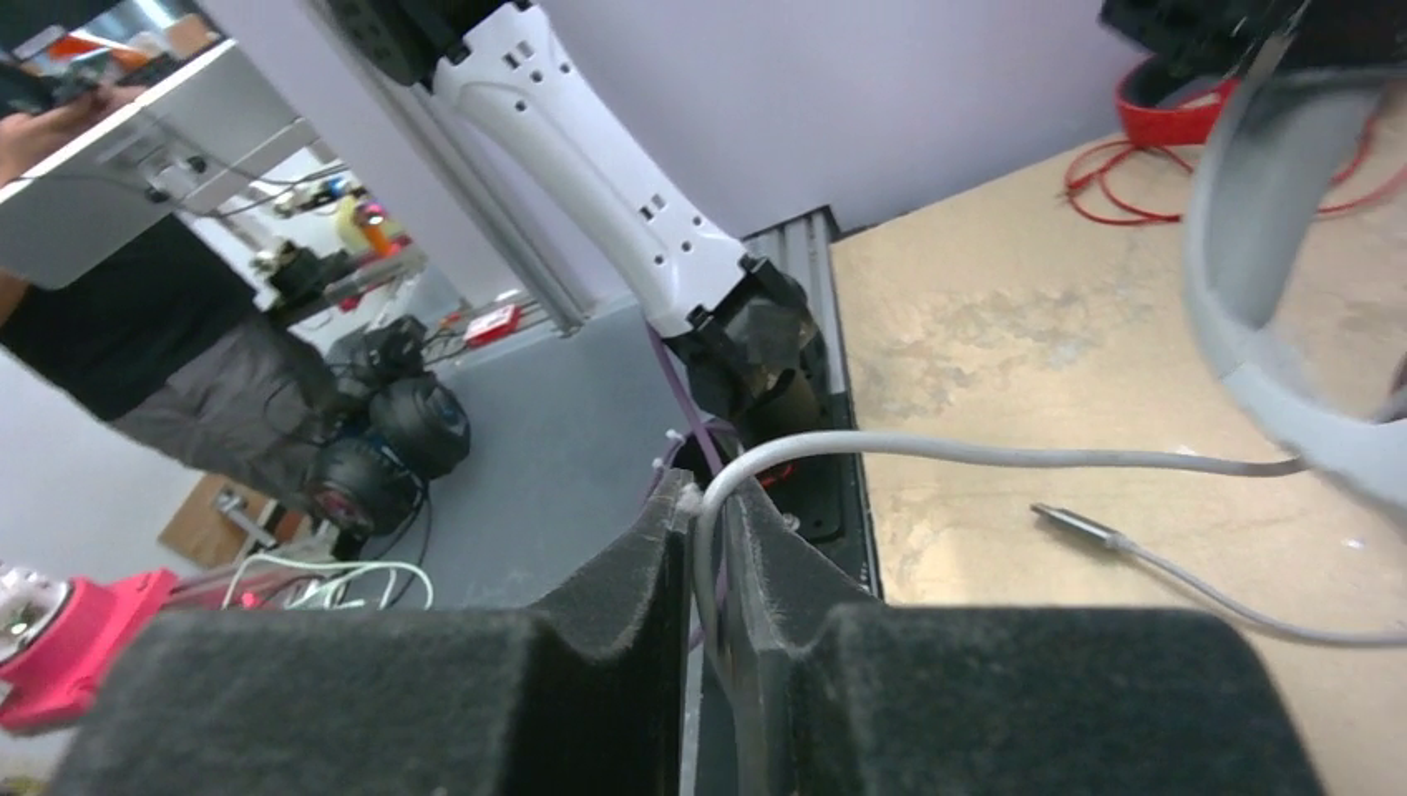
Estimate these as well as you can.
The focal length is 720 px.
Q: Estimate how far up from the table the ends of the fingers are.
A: 11.1 in
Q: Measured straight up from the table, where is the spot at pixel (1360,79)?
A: 9.5 in
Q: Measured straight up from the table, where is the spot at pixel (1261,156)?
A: 9.2 in
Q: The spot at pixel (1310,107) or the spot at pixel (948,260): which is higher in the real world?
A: The spot at pixel (1310,107)
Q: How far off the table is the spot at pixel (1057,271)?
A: 0.0 in
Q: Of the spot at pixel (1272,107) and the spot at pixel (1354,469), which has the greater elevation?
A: The spot at pixel (1272,107)
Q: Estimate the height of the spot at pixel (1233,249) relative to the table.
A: 8.4 in
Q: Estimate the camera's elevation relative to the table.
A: 15.2 in
